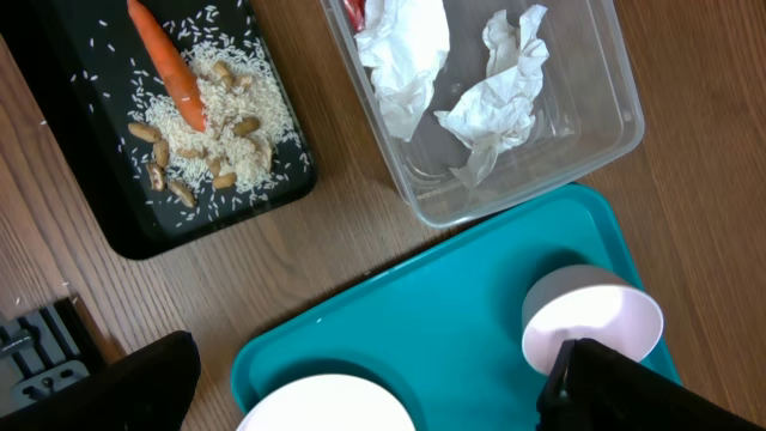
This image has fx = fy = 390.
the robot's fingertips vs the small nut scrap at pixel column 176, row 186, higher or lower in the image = lower
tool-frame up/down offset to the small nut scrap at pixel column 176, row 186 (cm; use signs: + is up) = -6
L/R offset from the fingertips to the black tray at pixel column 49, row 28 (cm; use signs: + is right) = -29
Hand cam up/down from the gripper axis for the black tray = up
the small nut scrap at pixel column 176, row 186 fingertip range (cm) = 32
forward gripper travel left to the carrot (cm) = 27
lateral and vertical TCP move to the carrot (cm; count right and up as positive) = -17, 4
